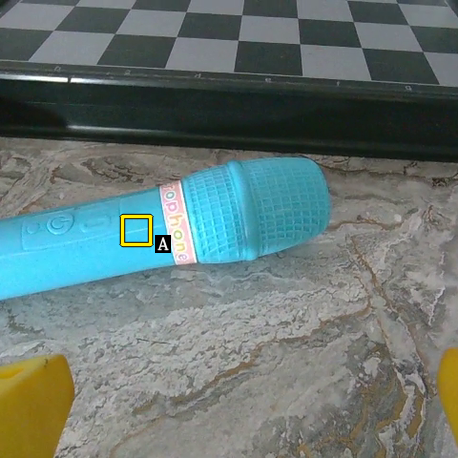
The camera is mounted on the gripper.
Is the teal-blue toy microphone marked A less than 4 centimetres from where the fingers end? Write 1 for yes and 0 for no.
0
